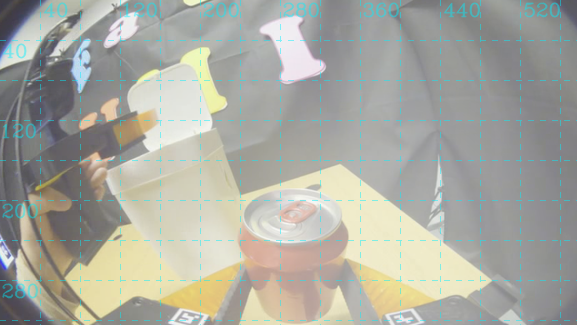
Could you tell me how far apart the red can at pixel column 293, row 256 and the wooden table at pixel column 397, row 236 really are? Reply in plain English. They're about 32.5 centimetres apart.
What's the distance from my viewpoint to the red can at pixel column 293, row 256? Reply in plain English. It's about 8.7 centimetres away.
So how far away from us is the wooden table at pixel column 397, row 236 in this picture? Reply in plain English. The depth is 33.0 centimetres.
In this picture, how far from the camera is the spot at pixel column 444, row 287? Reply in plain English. 18.1 centimetres, roughly.
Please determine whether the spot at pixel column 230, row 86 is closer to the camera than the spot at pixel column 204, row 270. No
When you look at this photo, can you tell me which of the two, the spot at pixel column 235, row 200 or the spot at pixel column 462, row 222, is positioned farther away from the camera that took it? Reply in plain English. The spot at pixel column 462, row 222 is the more distant one.
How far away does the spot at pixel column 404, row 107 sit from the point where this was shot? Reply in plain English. I'd say 68.9 centimetres.
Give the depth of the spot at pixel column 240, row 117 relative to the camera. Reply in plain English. Its depth is about 74.7 centimetres.
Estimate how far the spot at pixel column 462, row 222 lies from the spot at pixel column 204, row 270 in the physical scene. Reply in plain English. 95.8 centimetres or so.
